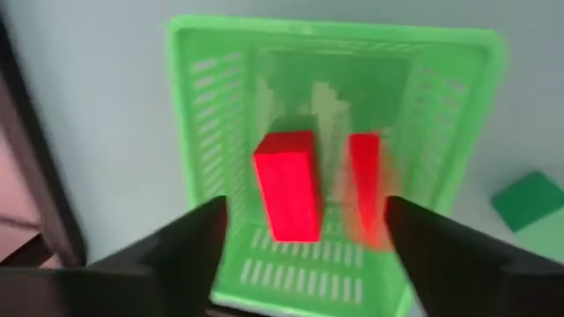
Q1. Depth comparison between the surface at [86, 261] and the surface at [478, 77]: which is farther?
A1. the surface at [86, 261]

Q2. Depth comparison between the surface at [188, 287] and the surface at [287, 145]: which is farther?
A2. the surface at [287, 145]

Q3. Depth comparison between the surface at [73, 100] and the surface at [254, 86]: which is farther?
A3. the surface at [73, 100]

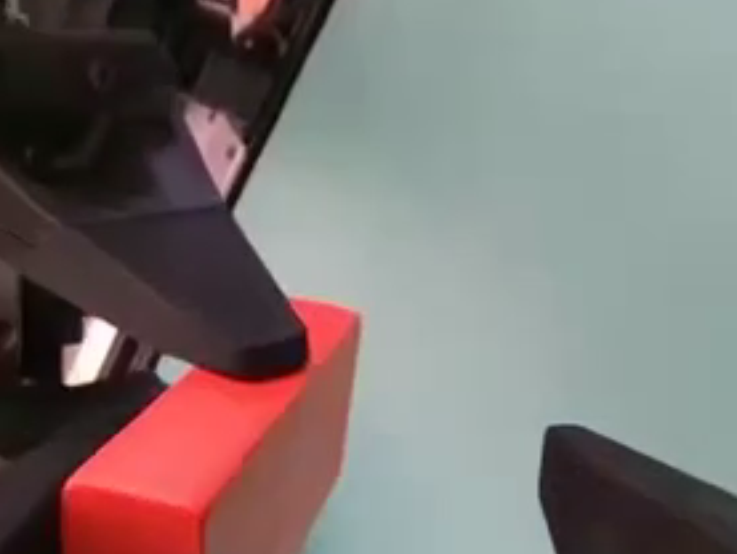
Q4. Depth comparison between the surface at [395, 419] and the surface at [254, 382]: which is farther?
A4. the surface at [395, 419]

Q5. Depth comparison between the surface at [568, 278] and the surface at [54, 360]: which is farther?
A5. the surface at [568, 278]

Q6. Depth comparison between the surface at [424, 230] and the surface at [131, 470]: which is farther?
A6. the surface at [424, 230]

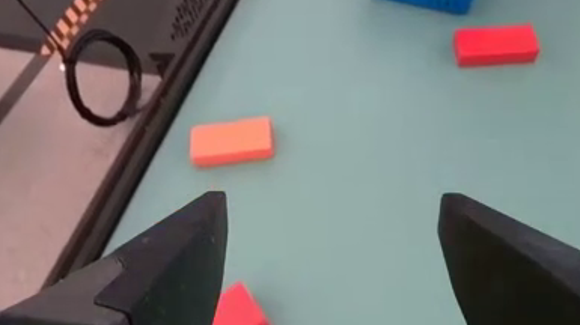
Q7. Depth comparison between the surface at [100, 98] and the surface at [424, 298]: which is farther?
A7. the surface at [100, 98]

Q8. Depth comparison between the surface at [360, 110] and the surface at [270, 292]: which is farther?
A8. the surface at [360, 110]

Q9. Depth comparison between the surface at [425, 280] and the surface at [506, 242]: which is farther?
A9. the surface at [425, 280]

